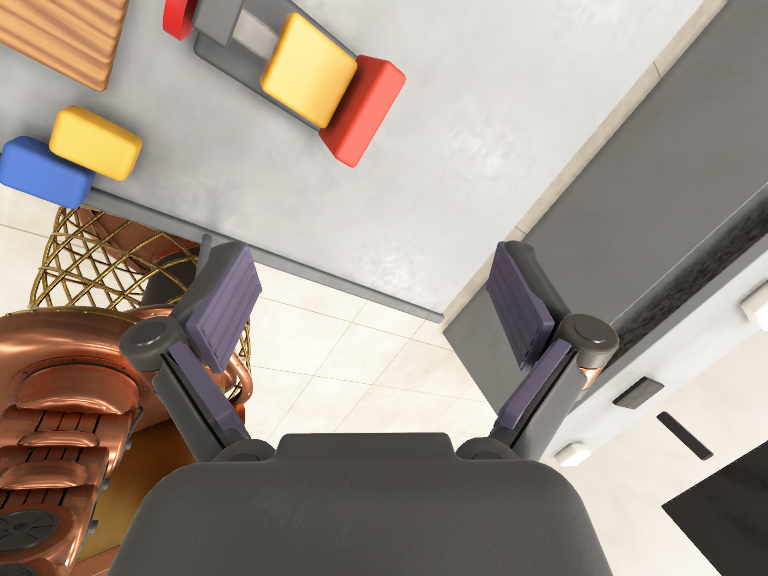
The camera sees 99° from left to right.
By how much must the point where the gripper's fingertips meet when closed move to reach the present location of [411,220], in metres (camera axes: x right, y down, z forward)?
(0.062, -0.133, 0.557)

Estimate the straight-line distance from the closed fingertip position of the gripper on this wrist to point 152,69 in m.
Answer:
0.495

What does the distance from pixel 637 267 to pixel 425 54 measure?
5.096ft

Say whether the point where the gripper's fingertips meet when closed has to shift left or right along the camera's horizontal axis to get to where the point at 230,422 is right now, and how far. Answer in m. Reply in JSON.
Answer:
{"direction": "left", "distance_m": 0.031}

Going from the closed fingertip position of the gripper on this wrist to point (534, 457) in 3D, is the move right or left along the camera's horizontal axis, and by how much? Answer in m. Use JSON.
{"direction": "right", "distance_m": 0.038}

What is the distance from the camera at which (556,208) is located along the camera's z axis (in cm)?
196.7

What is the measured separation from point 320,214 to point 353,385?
78.72 inches

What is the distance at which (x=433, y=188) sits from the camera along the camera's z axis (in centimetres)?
66.5

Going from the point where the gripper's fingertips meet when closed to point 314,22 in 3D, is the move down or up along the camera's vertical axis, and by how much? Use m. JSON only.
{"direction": "up", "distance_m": 0.343}

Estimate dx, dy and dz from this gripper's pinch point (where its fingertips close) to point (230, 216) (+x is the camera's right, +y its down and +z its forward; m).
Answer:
(-0.260, -0.114, 0.431)

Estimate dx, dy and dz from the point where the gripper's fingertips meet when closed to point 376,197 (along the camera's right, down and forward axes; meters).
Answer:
(-0.010, -0.165, 0.500)

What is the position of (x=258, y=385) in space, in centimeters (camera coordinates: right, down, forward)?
(-79.8, 62.0, 209.5)

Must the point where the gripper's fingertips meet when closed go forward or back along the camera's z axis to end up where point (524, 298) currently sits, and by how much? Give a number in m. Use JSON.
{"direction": "back", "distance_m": 0.030}

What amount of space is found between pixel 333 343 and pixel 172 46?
70.84 inches

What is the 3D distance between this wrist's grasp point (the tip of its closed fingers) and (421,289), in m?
0.696

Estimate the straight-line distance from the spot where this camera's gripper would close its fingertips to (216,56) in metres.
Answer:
0.458

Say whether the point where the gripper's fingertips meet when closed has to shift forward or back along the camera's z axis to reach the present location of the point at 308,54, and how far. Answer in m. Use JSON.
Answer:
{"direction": "forward", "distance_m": 0.208}

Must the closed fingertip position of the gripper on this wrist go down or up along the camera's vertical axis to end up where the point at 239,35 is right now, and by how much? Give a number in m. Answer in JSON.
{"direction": "up", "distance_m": 0.254}

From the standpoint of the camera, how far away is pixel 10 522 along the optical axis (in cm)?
32.6

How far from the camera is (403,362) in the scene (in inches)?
96.75
